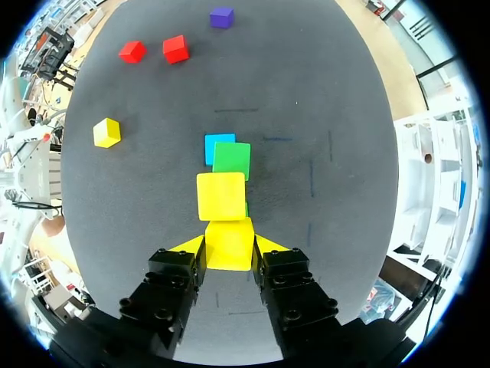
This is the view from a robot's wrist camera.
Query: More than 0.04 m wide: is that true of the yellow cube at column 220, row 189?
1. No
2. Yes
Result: 1
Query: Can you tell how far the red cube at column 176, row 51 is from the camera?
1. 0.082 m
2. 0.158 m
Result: 2
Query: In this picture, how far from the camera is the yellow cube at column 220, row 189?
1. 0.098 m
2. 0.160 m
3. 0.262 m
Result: 1
